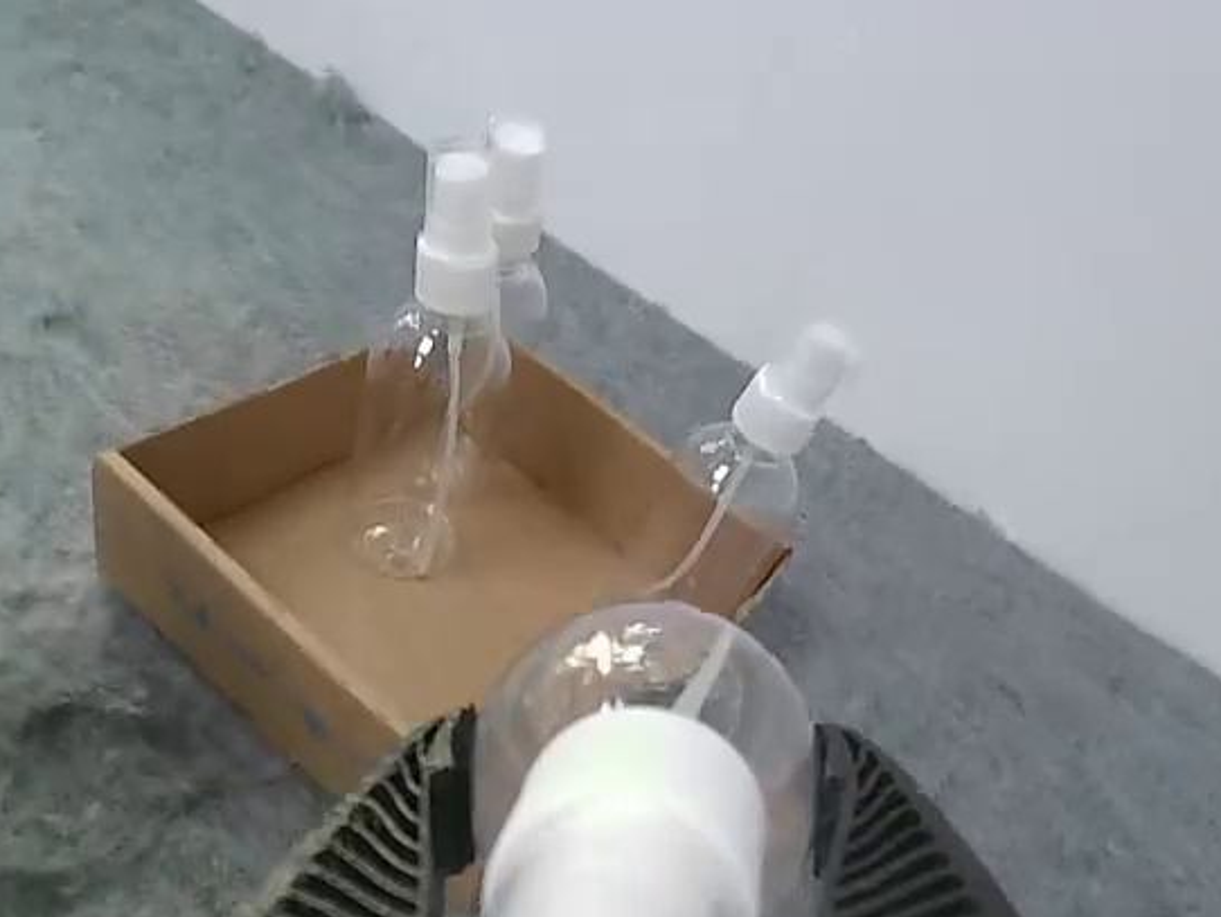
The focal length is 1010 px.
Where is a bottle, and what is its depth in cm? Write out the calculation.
Pixel: (431, 361)
Edges: (372, 350), (490, 377)
Size in the image = sqrt((490 - 372)^2 + (377 - 350)^2) = 121 px
True size: about 4.1 cm
Distance from the camera = focal length * true size / size in the image = 1010 * 4.1 / 121 = 34.2 cm
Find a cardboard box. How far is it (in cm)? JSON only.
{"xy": [221, 512], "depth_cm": 38.9}
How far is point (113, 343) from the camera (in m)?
0.445
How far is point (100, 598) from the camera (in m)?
0.361
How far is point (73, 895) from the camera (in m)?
0.294
